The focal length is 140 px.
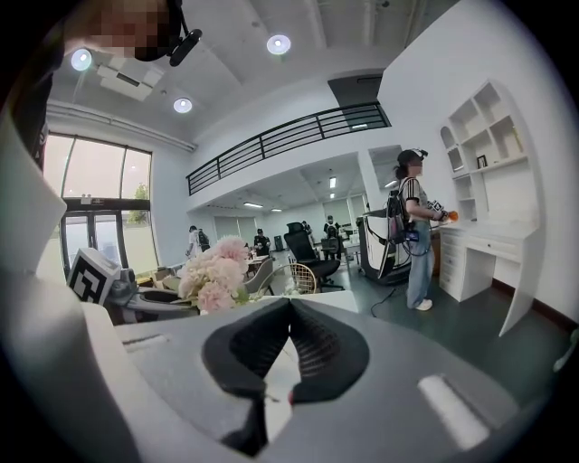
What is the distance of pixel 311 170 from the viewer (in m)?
3.694

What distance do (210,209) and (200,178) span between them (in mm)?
1473

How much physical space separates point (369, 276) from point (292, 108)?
4.483m

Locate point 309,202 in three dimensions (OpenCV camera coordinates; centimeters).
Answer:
(101.7, -146.8, 683.7)

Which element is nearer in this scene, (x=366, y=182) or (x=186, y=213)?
(x=366, y=182)

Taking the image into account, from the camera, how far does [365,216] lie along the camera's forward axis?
1.924 meters

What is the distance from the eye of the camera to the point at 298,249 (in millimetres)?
2097

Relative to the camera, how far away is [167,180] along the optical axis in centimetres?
356.1

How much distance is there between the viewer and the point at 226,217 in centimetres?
595.2

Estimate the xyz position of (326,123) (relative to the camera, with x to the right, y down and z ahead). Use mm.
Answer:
(916, -2722, 2876)

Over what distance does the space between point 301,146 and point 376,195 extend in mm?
1996

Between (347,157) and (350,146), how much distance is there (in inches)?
11.96

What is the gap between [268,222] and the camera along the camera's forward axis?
22.346 feet

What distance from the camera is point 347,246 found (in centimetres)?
272.5

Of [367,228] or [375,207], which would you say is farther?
[375,207]

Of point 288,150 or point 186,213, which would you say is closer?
point 288,150

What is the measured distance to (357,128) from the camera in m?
2.707

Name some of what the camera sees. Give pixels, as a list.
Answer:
- flowers (214, 271)
